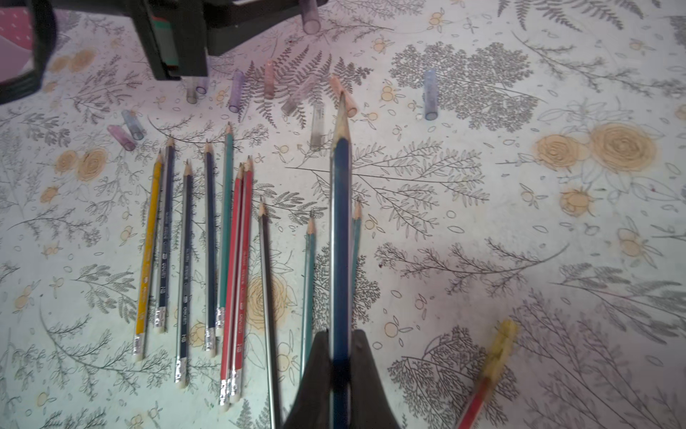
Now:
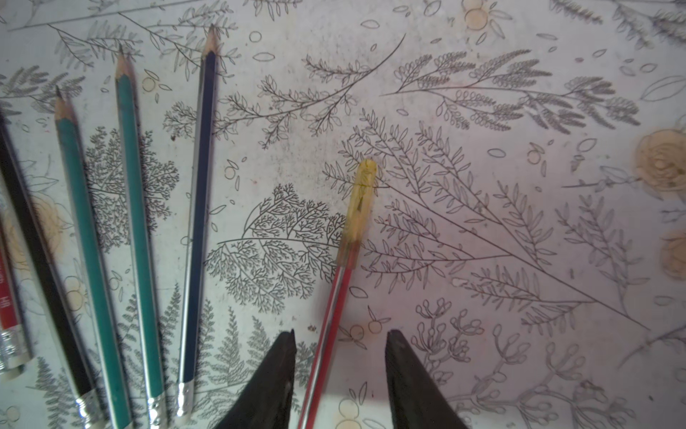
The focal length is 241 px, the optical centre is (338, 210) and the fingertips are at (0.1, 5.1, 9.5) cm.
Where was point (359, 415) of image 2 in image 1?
out of view
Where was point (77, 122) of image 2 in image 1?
[315, 234]
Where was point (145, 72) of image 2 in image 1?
[369, 216]
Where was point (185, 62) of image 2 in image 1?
[398, 217]
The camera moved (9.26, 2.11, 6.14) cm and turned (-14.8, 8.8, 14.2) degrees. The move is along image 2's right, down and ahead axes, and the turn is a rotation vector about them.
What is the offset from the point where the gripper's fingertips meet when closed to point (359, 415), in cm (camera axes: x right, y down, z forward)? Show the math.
Match in image 1: out of view, so can't triangulate
Estimated depth ≈ 11.5 cm
Right of the camera ≈ 1.0 cm
Down from the camera ≈ 9.1 cm
From the fingertips = (right, down, depth) - fingertips = (1.0, 9.1, 11.5) - (0.1, 5.1, 9.5) = (0.9, 4.0, 2.0) cm
Would the fingertips close on that exact spot? no
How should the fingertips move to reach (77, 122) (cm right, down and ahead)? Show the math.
Match in image 1: (315, 234)
Lens distortion: small
With the camera's turn undone = (315, 234) rotated by (14.8, -8.8, -14.2) degrees = (276, 182)
Shift in x = 276 - 77 = 199 px
Pixels from centre = 276 - 338 = -62 px
Depth = (focal length * move right - pixels from centre * move ahead) / shift = (241 * 9.26 - (-62) * 6.14) / 199 = (2231.66 - (-380.68)) / 199 = 2612.34 / 199 = 13.1 cm
Right of the camera ≈ -14.3 cm
Down from the camera ≈ -4.5 cm
From the fingertips = (right, down, depth) - fingertips = (-14.3, -4.5, 13.1) - (0.1, 5.1, 9.5) = (-14.4, -9.6, 3.6) cm
Would the fingertips close on that exact spot? no
